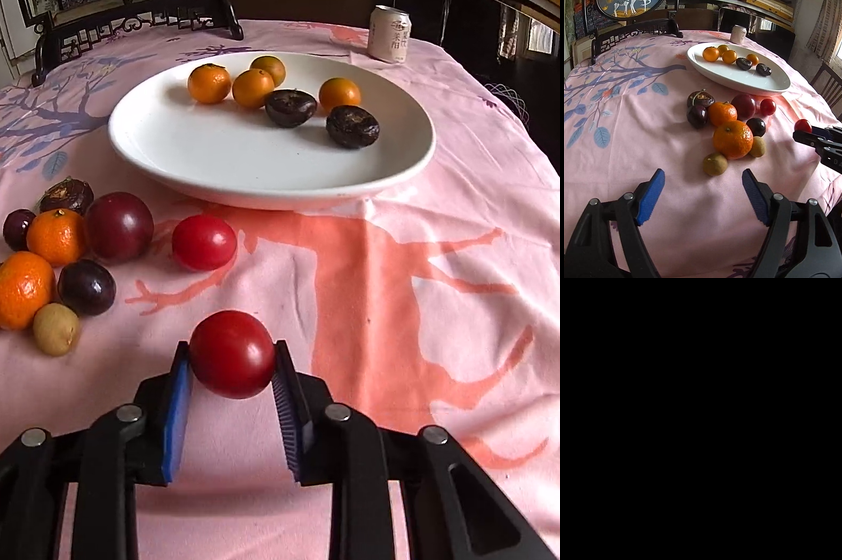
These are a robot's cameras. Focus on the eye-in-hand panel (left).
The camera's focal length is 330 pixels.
Give the depth of the plate at (218, 153) relative to the camera. I need it in centimeters. Round it. Digits only. Answer: 23
Ignore everything else; how wide is the small red tomato at (232, 361), in centimeters? Round it. Digits only. Answer: 3
What's the distance from my viewpoint to the cloth at (453, 261), in centimeters? Round it. Digits only. Answer: 16
